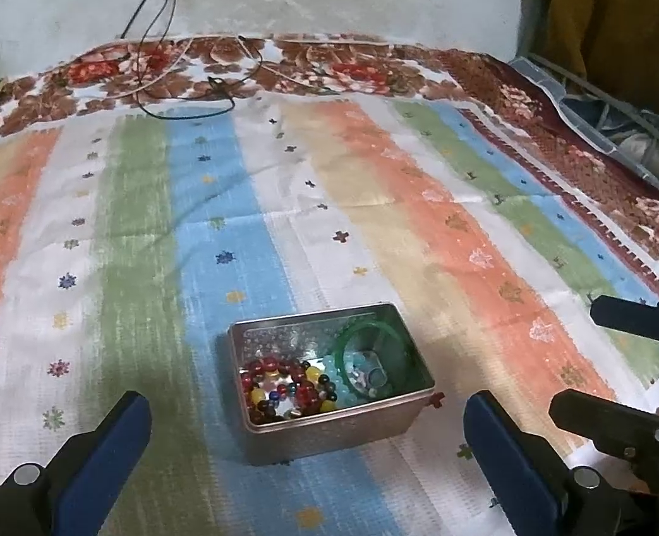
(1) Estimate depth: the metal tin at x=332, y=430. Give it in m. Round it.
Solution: Approximately 0.26 m.
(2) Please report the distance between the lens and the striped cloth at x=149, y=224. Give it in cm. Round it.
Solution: It's 45 cm away.
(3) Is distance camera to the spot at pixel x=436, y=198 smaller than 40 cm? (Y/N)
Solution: N
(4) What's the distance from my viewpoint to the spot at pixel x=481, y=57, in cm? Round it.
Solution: I'd estimate 111 cm.
